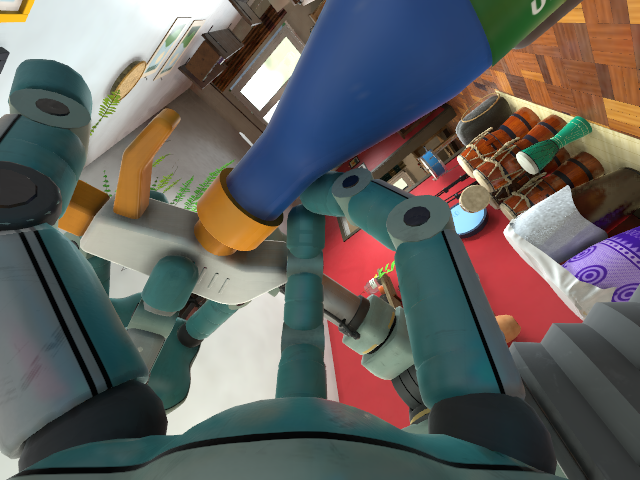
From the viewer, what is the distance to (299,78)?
0.091m

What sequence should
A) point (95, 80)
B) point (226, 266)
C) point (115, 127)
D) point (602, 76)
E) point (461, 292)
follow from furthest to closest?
point (115, 127)
point (602, 76)
point (95, 80)
point (226, 266)
point (461, 292)

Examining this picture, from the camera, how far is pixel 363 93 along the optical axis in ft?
0.285

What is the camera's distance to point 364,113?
9.1cm

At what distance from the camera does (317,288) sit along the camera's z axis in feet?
0.419

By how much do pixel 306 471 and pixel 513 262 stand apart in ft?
8.998

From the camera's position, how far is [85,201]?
0.379 ft

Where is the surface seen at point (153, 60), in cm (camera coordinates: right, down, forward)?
(-96.2, -103.7, 167.5)

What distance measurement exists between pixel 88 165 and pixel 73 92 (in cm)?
267.6

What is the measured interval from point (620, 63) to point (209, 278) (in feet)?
6.696

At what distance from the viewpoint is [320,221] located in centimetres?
13.1

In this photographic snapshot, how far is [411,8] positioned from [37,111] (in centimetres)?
9.8

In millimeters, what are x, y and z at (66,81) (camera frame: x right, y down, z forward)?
(-74, -46, 85)

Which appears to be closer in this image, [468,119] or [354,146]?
[354,146]

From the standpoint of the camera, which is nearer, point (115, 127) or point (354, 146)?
point (354, 146)

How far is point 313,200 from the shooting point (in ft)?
0.386

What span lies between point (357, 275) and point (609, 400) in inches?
129.03

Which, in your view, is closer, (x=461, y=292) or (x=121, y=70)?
(x=461, y=292)

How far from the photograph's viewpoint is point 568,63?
5.276 feet

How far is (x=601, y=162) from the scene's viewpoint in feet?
6.433

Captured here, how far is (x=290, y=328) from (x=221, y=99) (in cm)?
527.5

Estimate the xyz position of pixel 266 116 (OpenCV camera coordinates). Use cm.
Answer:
(-91.0, -210.1, 493.1)

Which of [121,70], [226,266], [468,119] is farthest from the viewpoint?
[468,119]
